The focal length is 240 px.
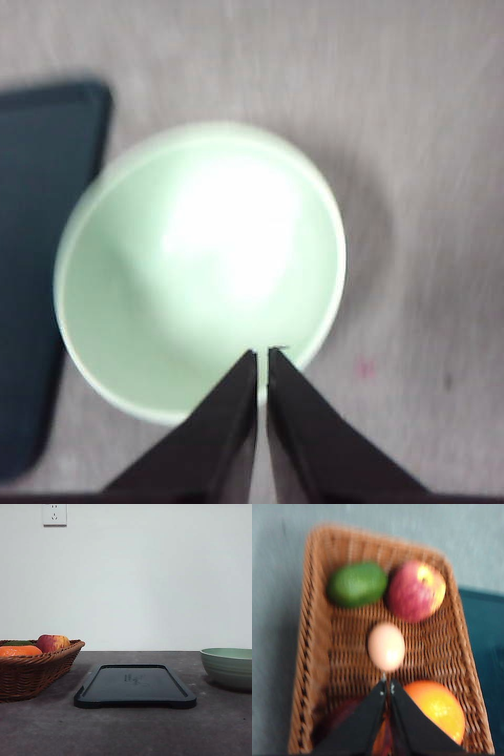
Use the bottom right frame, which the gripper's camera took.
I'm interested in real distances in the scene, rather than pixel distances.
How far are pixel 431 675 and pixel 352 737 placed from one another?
247 millimetres

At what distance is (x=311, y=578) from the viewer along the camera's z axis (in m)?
0.254

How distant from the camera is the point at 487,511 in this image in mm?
565

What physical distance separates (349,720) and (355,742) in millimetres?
14

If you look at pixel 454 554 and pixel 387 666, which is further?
pixel 454 554

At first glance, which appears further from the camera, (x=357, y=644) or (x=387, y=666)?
(x=357, y=644)

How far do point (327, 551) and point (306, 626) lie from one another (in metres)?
0.116

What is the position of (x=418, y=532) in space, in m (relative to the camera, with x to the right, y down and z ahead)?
(0.076, -0.184, 0.445)

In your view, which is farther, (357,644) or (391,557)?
(391,557)

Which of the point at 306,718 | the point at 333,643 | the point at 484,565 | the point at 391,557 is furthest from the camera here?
the point at 484,565

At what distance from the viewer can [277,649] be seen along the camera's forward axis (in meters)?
0.276

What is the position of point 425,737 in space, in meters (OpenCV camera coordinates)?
(0.015, 0.034, 0.075)

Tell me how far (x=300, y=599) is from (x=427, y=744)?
27.3 centimetres

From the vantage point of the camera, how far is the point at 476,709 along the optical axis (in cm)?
26.3

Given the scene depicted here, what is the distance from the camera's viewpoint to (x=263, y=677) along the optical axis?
26.0cm

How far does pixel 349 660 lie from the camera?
0.940 ft

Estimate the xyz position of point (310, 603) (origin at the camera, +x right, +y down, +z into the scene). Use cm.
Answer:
(-6.7, -2.6, 24.2)

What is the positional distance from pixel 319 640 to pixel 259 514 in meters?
0.221

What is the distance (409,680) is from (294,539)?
0.250m

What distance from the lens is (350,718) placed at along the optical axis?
0.089 m

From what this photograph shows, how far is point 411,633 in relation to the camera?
1.101 feet

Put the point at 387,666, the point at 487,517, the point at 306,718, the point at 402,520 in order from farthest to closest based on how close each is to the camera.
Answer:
the point at 487,517 → the point at 402,520 → the point at 387,666 → the point at 306,718

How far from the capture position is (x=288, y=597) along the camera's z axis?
305 mm
